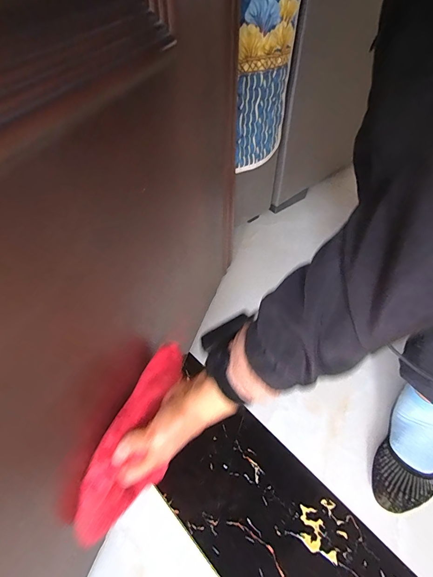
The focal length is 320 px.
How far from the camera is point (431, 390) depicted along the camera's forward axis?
0.460 meters

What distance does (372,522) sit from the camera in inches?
18.93

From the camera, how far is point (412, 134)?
1.514 ft

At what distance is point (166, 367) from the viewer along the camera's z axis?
426 mm

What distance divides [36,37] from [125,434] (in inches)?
14.02

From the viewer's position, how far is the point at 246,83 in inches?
23.52

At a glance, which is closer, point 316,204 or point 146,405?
point 146,405

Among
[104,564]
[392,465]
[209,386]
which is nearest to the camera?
[209,386]

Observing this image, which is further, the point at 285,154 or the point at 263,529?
the point at 285,154

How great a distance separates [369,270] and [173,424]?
24.4 centimetres

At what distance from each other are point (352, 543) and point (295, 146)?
2.678 feet

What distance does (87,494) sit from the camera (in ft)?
1.138

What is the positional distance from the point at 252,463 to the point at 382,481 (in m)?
0.198

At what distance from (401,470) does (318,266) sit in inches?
17.11

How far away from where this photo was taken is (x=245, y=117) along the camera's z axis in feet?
2.101

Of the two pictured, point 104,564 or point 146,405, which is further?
point 104,564

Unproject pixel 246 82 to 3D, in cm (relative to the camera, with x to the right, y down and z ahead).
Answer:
(5.4, -37.9, 59.6)

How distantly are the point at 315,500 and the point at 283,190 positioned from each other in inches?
29.15

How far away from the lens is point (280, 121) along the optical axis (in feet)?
2.380

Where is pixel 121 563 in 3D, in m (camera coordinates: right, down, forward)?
(-0.129, 0.375, 0.441)

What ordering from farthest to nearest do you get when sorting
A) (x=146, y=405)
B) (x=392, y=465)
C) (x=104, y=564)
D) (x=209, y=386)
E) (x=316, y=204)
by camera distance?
(x=316, y=204)
(x=392, y=465)
(x=104, y=564)
(x=146, y=405)
(x=209, y=386)

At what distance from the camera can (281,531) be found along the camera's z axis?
1.549 ft

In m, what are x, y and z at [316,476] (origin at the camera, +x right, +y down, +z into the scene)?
(0.163, 0.306, 0.528)
